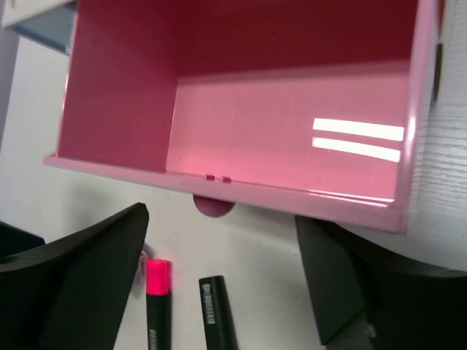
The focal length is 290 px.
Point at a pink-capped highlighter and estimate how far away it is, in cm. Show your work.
Position in the image: (157, 270)
Opposite edges: (147, 304), (171, 304)
Span in the image = 171 − 147 = 24 px
True span ≈ 2.4 cm
Depth = focal length × true span / span in the image = 290 × 2.4 / 24 = 29.0 cm
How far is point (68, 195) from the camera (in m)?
0.434
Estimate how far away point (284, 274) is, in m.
0.225
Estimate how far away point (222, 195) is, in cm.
9.1
